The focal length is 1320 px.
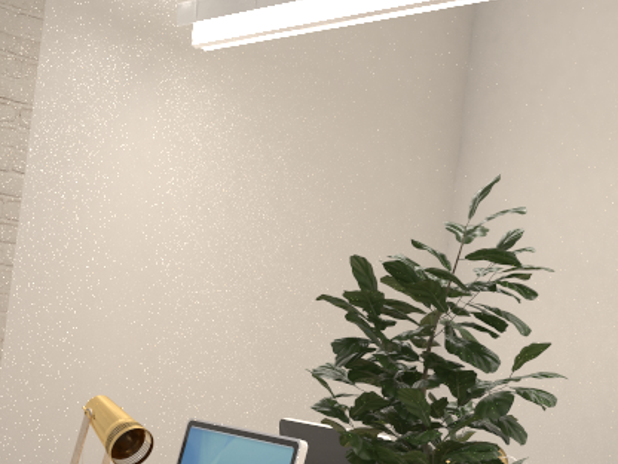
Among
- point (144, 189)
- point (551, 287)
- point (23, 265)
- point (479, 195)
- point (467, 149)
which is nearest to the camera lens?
point (479, 195)

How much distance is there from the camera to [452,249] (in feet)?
18.3

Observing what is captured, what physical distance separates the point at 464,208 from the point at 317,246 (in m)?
0.76

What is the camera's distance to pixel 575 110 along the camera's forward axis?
518 centimetres

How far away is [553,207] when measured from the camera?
204 inches

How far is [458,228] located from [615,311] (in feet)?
8.19

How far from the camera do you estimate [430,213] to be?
5.54m

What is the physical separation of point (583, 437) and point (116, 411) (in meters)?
2.07

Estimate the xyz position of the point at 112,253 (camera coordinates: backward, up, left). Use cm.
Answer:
(-459, -8, 68)

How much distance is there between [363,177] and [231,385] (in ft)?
3.37

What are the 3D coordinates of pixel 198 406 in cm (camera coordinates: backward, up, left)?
(-481, -64, 41)

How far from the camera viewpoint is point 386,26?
538cm

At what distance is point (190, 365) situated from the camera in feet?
15.7

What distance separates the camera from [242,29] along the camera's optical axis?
4193 millimetres

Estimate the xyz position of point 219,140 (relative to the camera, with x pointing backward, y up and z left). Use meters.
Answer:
(-4.87, 0.33, 0.33)

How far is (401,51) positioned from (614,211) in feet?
3.69

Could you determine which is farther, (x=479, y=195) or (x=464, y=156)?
(x=464, y=156)

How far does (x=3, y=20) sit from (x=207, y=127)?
33.5 inches

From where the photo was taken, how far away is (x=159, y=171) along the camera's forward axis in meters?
4.71

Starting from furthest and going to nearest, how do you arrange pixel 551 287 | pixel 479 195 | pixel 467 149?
pixel 467 149 > pixel 551 287 > pixel 479 195

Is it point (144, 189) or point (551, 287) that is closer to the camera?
point (144, 189)

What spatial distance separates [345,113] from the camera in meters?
5.25

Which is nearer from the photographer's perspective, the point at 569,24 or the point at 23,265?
the point at 23,265
